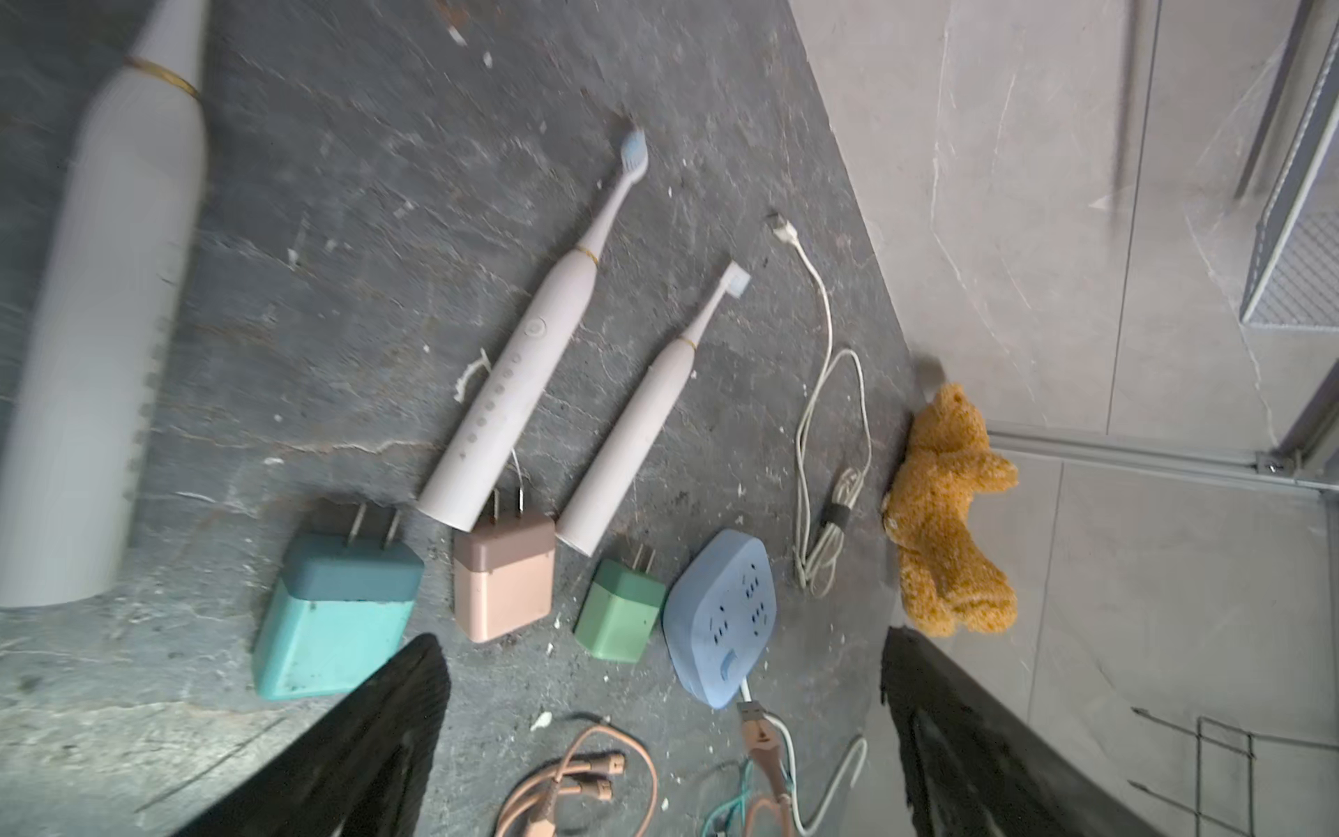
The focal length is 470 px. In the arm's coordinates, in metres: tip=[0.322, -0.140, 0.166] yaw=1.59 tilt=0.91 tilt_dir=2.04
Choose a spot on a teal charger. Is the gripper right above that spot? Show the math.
Teal charger: pixel (341, 605)
Going straight down, the gripper lands at: (388, 498)
Error right in the image ≈ -0.024 m
Error up in the image ≈ -0.026 m
Image right, in the arm's axes = (cos(yaw), sin(yaw)) = (cos(1.59), sin(1.59)) = (-0.019, 1.000)
Image up, in the arm's axes = (-sin(yaw), cos(yaw)) = (-1.000, -0.019)
Move = error right × image right + error up × image up = -0.024 × (-0.019, 1.000) + (-0.026) × (-1.000, -0.019) = (0.026, -0.024) m
New position = tip + move = (0.322, -0.140) + (0.026, -0.024) = (0.348, -0.164) m
Length of the move = √(0.026² + (-0.024)²) = 0.035 m
Lined up (within 0.02 m)? 0.035 ≥ 0.02, so no
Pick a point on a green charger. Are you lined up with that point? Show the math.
Green charger: pixel (621, 612)
Going straight down, the gripper lands at: (388, 498)
Error right in the image ≈ 0.103 m
Error up in the image ≈ -0.081 m
Image right, in the arm's axes = (cos(yaw), sin(yaw)) = (cos(1.59), sin(1.59)) = (-0.019, 1.000)
Image up, in the arm's axes = (-sin(yaw), cos(yaw)) = (-1.000, -0.019)
Move = error right × image right + error up × image up = 0.103 × (-0.019, 1.000) + (-0.081) × (-1.000, -0.019) = (0.079, 0.105) m
New position = tip + move = (0.322, -0.140) + (0.079, 0.105) = (0.401, -0.035) m
Length of the move = √(0.079² + 0.105²) = 0.131 m
Lined up (within 0.02 m)? 0.131 ≥ 0.02, so no
